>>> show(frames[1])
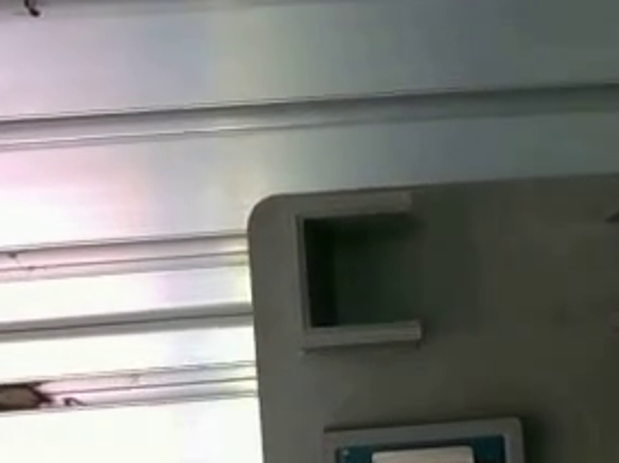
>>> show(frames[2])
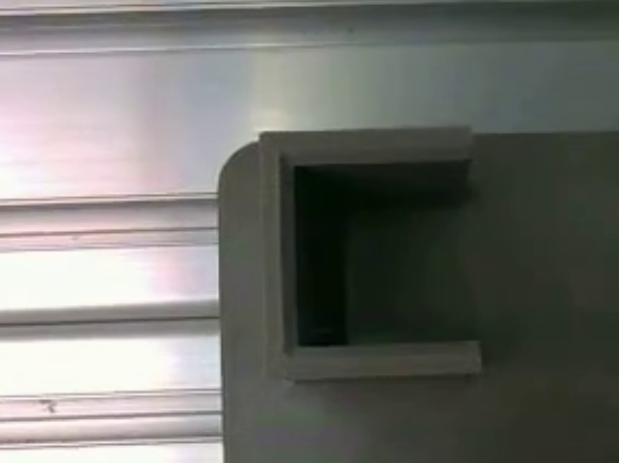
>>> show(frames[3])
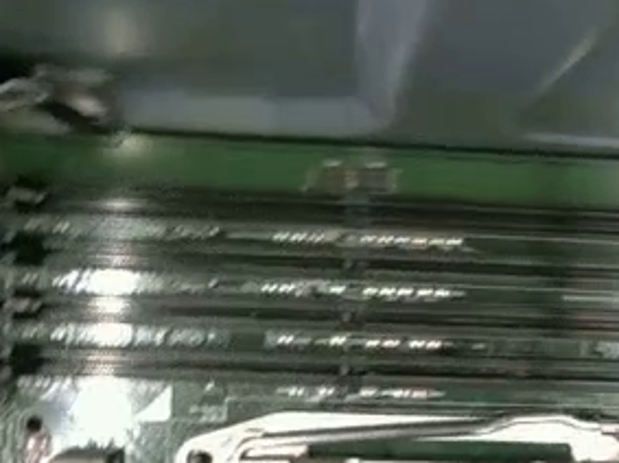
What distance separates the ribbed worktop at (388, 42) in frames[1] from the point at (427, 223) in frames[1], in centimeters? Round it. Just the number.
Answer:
6
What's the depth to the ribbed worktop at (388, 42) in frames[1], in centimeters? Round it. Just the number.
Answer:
28
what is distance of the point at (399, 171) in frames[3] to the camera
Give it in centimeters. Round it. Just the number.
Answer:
17
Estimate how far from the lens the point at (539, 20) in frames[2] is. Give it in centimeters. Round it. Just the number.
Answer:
18
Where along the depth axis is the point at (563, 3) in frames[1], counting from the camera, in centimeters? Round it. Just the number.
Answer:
27
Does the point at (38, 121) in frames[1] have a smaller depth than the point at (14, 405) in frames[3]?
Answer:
No.
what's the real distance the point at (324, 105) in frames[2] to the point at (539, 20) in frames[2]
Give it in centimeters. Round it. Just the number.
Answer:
5
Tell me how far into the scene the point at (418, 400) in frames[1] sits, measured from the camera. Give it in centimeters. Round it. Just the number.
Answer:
25
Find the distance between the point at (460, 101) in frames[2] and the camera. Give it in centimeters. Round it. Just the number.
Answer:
18
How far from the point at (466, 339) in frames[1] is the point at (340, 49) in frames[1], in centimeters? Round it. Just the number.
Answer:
10
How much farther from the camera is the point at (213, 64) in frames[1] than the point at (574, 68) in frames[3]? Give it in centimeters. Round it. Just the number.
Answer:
16
